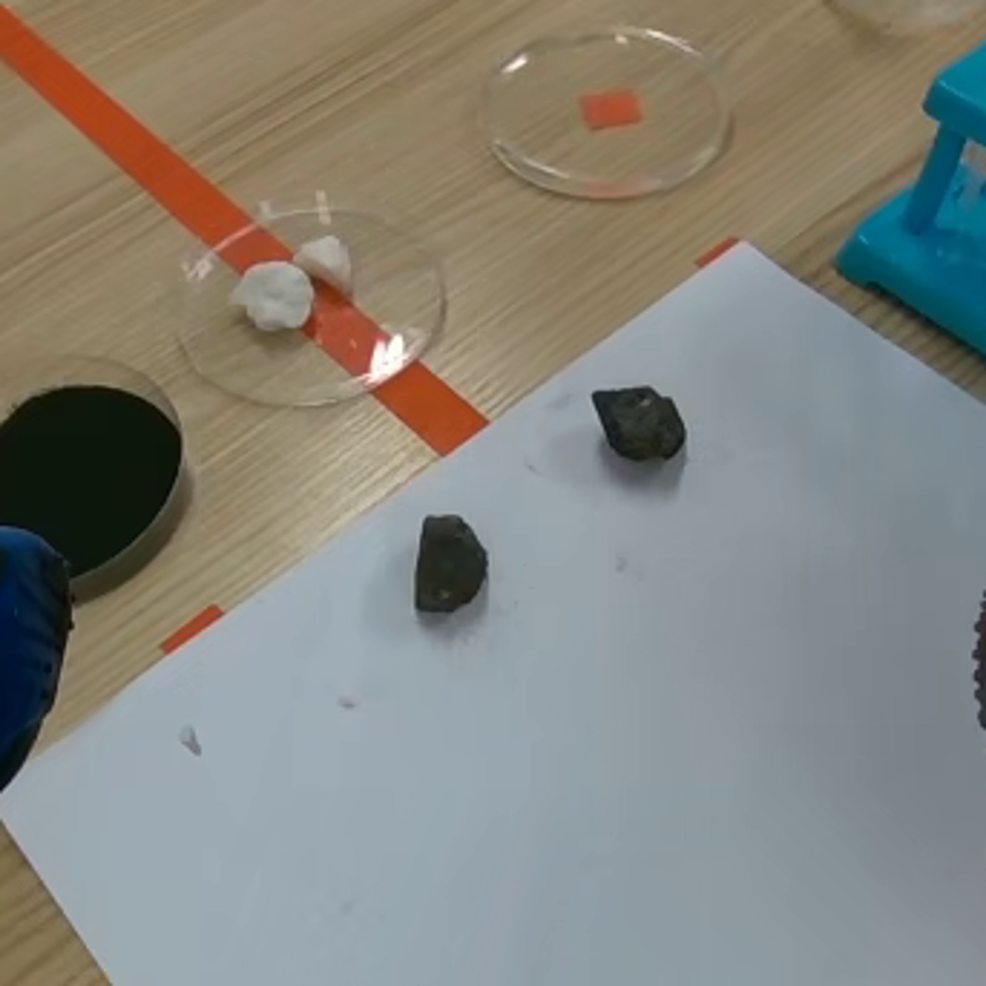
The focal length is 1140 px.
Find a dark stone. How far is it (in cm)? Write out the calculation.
Location: (452, 559)
Endpoints: (451, 515), (451, 610)
Size in pixels = 610 − 515 = 95 px
Actual size ≈ 2.6 cm
Distance from the camera = focal length × actual size ÷ size in pixels = 1140 × 2.6 ÷ 95 = 31.2 cm
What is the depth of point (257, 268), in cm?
37.7
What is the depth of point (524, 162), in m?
0.414
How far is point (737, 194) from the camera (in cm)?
39.9
